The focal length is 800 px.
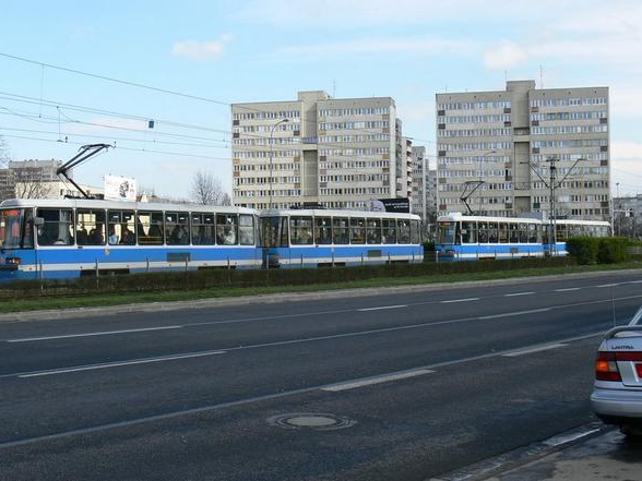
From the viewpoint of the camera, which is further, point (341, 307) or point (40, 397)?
point (341, 307)

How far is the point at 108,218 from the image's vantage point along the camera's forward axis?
31479 mm

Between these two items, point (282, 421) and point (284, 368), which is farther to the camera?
point (284, 368)

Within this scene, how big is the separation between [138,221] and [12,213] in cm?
503

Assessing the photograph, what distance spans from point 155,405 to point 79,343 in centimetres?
675

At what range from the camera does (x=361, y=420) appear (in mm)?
8293

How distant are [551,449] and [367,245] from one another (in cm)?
3756

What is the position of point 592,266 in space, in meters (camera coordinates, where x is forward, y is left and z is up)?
(51.74, -17.51, -1.69)

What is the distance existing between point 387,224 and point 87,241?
1976 cm

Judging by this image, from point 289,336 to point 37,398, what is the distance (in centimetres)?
741

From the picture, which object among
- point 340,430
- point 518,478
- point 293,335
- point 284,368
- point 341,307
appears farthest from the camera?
point 341,307

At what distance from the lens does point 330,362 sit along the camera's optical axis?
12408 millimetres

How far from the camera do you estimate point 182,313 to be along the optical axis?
2291 cm

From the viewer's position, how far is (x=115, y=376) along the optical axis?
1088 cm

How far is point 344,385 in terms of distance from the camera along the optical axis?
1025 cm

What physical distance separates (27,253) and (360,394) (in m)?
22.6

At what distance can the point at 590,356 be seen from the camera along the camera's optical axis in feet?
42.9

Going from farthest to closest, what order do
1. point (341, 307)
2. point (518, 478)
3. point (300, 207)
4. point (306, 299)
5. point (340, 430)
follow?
1. point (300, 207)
2. point (306, 299)
3. point (341, 307)
4. point (340, 430)
5. point (518, 478)

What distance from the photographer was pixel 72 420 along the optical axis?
8.09 metres

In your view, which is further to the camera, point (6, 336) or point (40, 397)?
point (6, 336)

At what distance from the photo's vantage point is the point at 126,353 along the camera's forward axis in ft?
43.8

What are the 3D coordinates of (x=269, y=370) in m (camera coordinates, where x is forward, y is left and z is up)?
(11.59, 0.75, -1.88)

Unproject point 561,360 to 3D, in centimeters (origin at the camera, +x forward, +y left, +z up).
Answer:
(1269, -381, -190)
